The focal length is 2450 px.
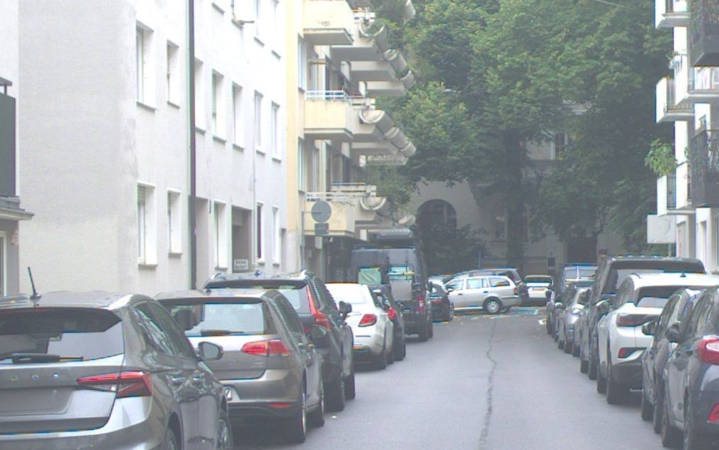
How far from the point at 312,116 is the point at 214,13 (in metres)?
18.4

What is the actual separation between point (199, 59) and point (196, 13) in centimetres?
98

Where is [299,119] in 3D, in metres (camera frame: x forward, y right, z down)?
(66.07, -1.59, -2.82)

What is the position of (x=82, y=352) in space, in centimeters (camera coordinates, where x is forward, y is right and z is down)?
(1480, -166, 76)

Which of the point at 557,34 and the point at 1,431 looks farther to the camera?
the point at 557,34

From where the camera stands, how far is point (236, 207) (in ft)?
172

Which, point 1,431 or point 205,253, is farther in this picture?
point 205,253

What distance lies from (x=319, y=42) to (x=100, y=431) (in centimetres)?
5361

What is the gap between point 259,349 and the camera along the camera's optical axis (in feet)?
73.4

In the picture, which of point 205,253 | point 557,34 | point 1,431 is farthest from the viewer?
point 557,34

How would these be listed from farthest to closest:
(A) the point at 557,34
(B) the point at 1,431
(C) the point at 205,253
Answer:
(A) the point at 557,34 → (C) the point at 205,253 → (B) the point at 1,431

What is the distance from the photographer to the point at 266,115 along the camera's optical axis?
58.1 m

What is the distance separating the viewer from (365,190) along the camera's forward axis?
79.0 metres

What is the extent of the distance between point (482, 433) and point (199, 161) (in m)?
24.6

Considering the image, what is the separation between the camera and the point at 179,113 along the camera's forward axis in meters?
45.4

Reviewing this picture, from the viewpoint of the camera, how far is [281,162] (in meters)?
59.9

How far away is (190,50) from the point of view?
46.4 metres

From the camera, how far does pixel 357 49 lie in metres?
79.9

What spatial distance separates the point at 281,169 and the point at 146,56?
18063mm

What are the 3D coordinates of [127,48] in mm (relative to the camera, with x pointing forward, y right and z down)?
(41326, -3874, -2936)

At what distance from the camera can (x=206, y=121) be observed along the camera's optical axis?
159 ft

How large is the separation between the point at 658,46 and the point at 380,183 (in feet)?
32.5
